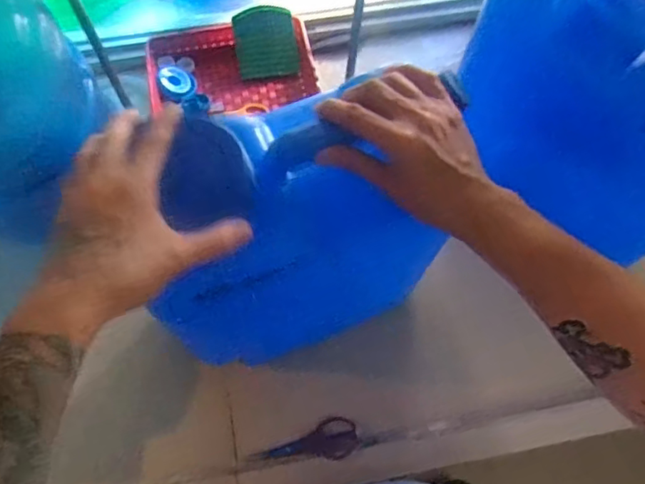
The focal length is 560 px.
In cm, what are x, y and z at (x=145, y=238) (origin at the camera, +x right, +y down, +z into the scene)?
(-11.3, -0.3, 36.2)

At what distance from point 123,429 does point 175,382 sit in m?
0.088

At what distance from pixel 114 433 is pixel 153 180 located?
482 millimetres

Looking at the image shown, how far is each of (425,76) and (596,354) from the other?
0.243 m

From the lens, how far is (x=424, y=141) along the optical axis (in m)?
0.415

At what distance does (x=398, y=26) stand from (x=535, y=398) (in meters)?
0.678

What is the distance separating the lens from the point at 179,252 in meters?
0.372

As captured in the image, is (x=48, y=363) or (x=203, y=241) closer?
(x=48, y=363)

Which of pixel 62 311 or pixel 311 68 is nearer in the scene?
pixel 62 311

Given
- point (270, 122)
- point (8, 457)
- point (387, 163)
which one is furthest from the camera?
point (270, 122)

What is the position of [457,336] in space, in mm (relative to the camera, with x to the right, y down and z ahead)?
(186, 130, 778)

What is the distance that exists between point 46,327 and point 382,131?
0.262 meters

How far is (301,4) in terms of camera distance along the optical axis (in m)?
1.009

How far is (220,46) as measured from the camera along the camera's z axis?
966 millimetres

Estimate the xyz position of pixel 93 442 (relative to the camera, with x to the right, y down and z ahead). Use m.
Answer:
(-0.293, 0.257, 0.722)

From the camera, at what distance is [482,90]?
66.7 centimetres

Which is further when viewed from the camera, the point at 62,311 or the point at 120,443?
the point at 120,443

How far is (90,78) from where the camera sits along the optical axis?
67.9cm

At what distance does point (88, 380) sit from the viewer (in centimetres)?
73.1

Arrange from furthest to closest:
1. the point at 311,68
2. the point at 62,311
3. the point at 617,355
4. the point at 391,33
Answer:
the point at 391,33, the point at 311,68, the point at 617,355, the point at 62,311

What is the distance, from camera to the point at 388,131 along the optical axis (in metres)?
0.420

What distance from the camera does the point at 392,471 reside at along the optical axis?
74.6cm

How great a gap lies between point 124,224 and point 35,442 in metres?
0.134
